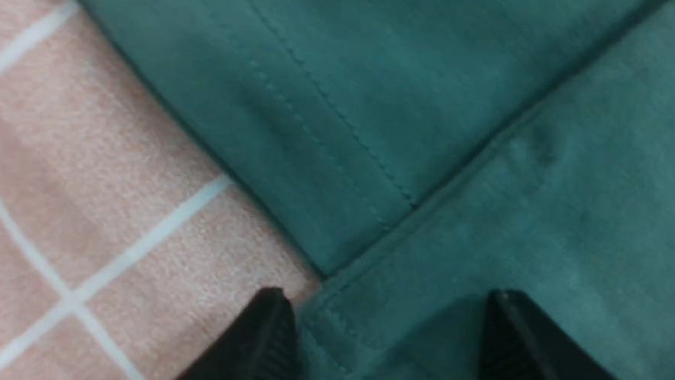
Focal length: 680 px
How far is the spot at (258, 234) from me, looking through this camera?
12.0 centimeters
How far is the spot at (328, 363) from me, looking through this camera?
11.8 centimeters
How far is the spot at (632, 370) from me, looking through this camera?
11.8 centimeters
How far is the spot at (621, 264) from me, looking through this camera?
11.3 centimeters
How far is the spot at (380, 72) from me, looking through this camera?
11.0 centimeters
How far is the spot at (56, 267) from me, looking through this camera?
12.9 centimeters
